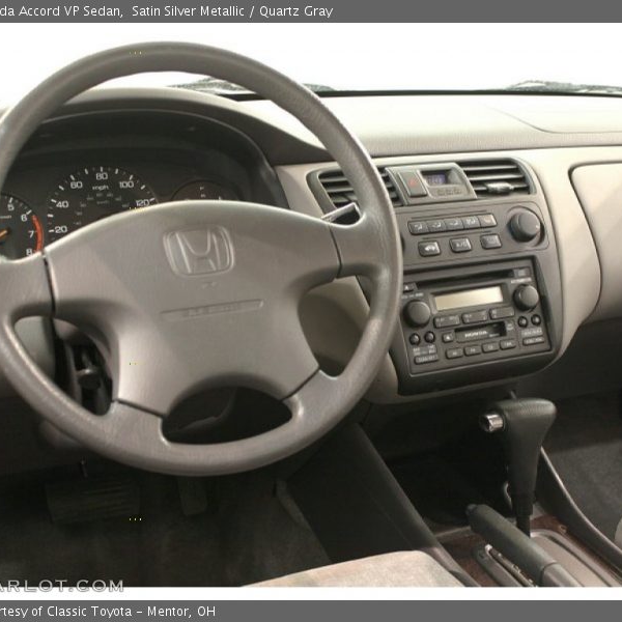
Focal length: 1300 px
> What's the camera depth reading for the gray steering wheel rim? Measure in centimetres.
113 centimetres
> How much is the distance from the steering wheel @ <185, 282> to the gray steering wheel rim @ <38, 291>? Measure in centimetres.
13 centimetres
